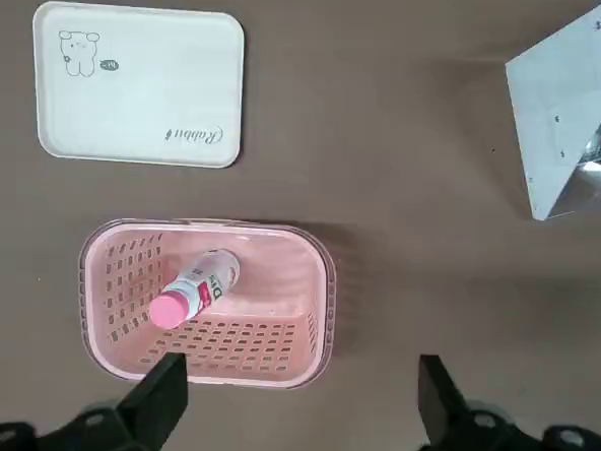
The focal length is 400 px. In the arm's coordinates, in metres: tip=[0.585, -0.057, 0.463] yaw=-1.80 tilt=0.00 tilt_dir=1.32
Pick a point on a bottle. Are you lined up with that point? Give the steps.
Bottle: at (193, 288)
Where the gripper would land: (327, 226)
Gap right in the image: about -0.153 m
Gap up in the image: about -0.053 m
Image right, in the arm's axes = (cos(yaw), sin(yaw)) = (cos(-1.80), sin(-1.80)) = (-0.227, -0.974)
Image up, in the arm's axes = (-sin(yaw), cos(yaw)) = (0.974, -0.227)
Move = gap right * image right + gap up * image up = -0.153 * (-0.227, -0.974) + (-0.053) * (0.974, -0.227) = (-0.017, 0.161) m
Goal = tip + move = (0.585, -0.057) + (-0.017, 0.161) = (0.568, 0.104) m
Distance to move = sqrt((-0.017)^2 + 0.161^2) = 0.162 m
Lined up (within 0.02 m)? 0.162 >= 0.02, so no
